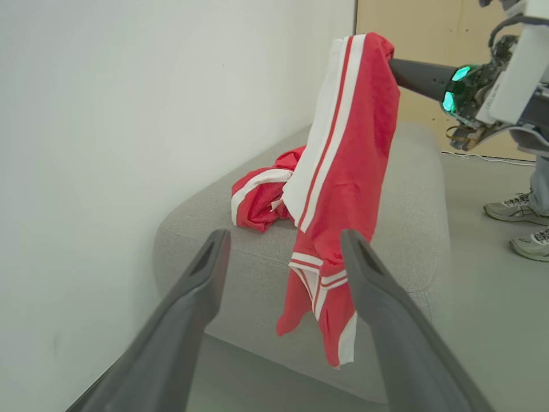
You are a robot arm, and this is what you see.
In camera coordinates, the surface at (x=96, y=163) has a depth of 47.9 centimeters.
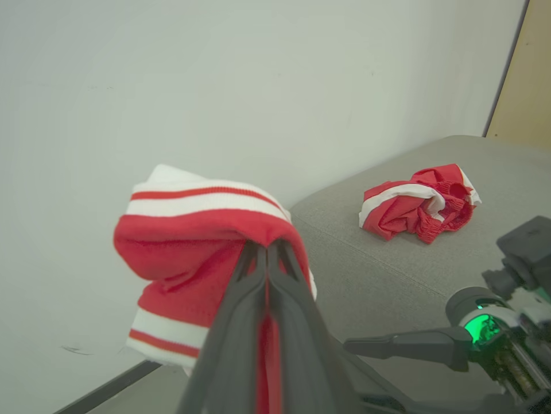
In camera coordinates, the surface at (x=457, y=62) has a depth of 103.7 centimeters.
